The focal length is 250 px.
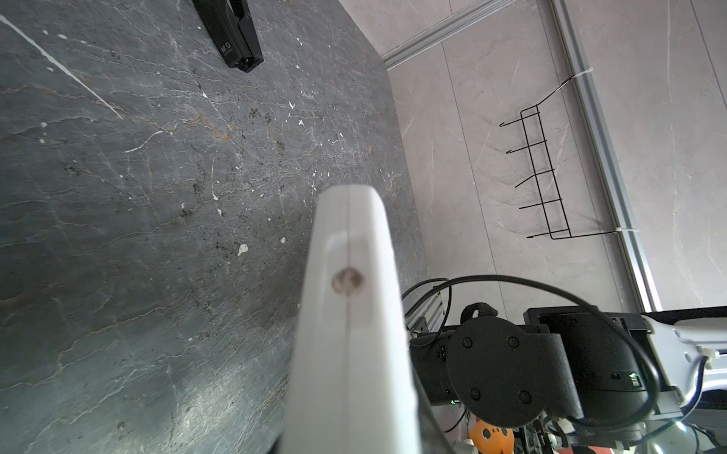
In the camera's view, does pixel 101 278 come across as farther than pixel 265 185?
No

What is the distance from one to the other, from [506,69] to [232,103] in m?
0.771

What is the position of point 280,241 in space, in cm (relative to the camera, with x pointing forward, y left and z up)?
(28.7, 9.3, -2.7)

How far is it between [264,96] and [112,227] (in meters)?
0.211

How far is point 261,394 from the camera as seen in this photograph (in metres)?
0.230

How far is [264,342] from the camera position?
0.799 ft

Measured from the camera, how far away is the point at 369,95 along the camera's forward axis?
0.641 m

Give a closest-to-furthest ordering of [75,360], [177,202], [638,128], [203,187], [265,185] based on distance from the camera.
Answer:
[75,360]
[177,202]
[203,187]
[265,185]
[638,128]

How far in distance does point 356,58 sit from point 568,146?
23.04 inches

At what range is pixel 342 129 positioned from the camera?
0.474 m

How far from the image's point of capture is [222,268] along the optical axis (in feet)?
0.735

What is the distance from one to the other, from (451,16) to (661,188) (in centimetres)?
68.0

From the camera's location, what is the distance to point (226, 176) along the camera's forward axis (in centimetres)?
24.6

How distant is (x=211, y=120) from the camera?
0.244 m

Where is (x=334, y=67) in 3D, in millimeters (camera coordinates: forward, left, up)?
(501, 56, 271)

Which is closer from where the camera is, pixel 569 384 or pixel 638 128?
pixel 569 384

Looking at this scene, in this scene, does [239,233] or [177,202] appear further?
[239,233]

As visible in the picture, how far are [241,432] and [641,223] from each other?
0.866 meters

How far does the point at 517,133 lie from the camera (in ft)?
2.357

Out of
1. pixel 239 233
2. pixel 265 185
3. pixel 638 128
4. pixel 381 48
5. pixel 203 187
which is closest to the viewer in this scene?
pixel 203 187

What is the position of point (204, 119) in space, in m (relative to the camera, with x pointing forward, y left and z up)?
(0.238, 0.148, 0.083)

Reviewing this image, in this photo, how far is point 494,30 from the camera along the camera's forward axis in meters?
0.743

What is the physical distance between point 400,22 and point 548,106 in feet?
1.537
